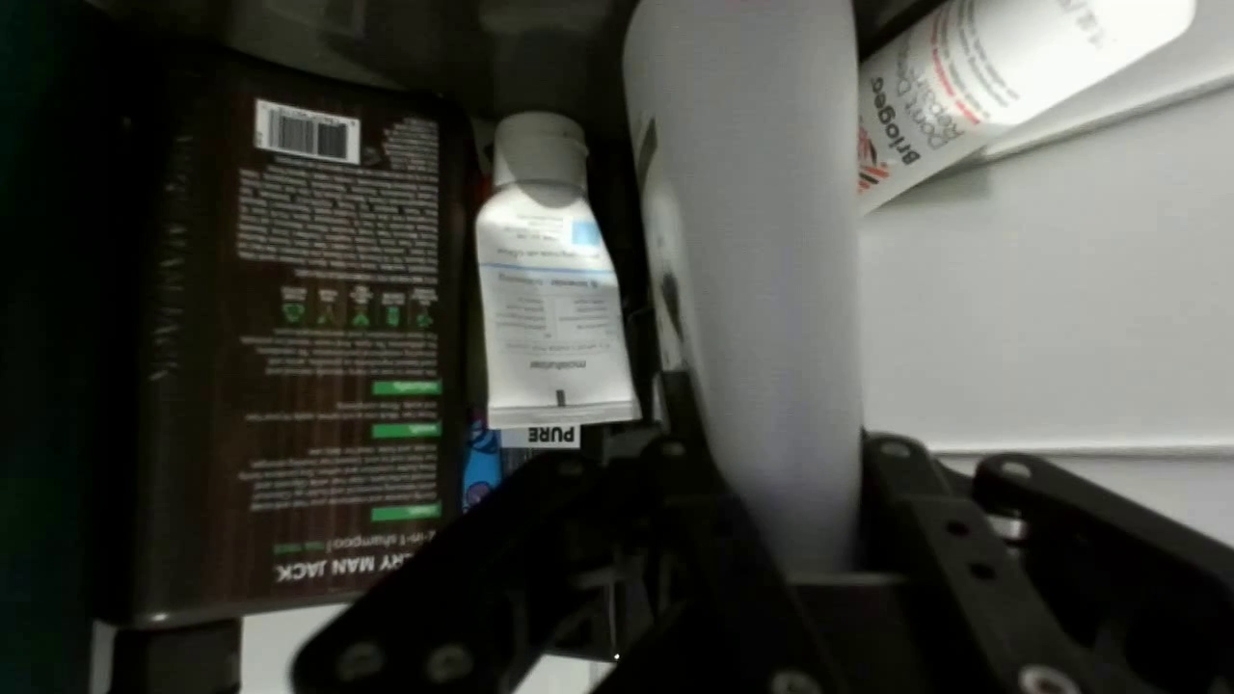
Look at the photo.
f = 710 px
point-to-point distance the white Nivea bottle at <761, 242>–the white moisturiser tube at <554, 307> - 99 mm.
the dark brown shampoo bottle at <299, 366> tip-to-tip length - 133 mm.
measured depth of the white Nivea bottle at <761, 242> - 121 mm.
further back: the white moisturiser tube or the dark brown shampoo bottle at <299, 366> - The white moisturiser tube.
